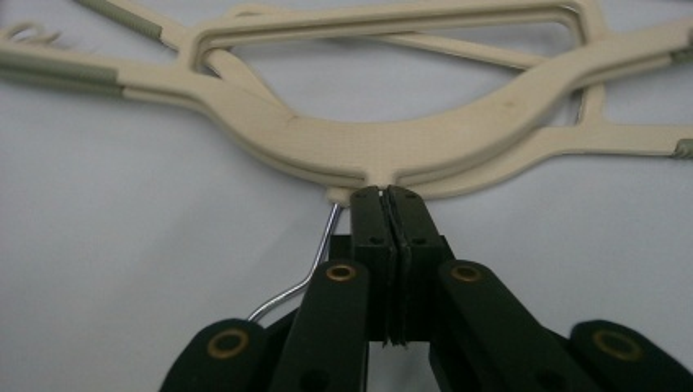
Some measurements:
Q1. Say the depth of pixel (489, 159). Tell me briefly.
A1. About 11.6 centimeters.

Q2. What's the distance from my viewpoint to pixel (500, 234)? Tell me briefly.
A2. It's roughly 11.2 centimeters from the lens.

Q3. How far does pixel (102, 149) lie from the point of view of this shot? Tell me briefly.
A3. 14.0 centimeters.

